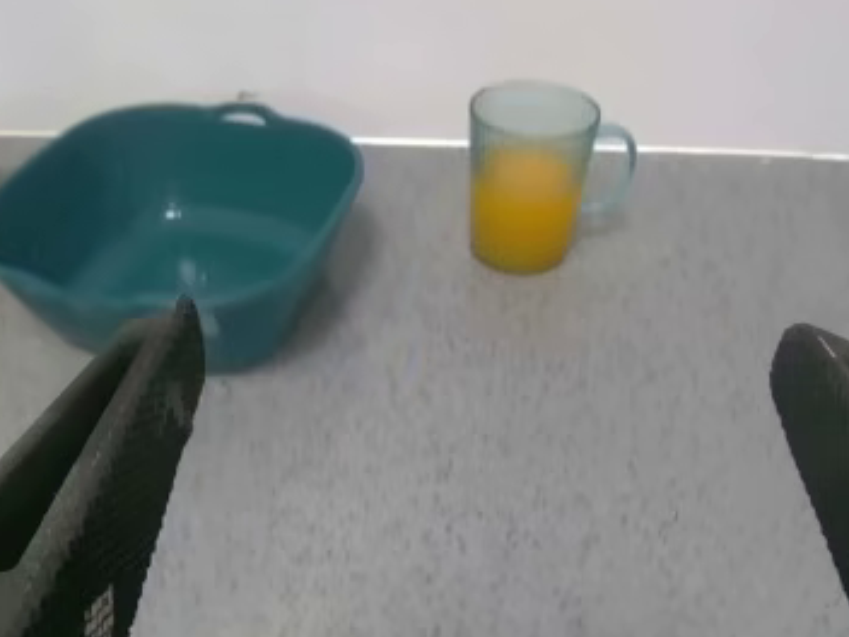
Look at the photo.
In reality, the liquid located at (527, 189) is 0.069 m wide.
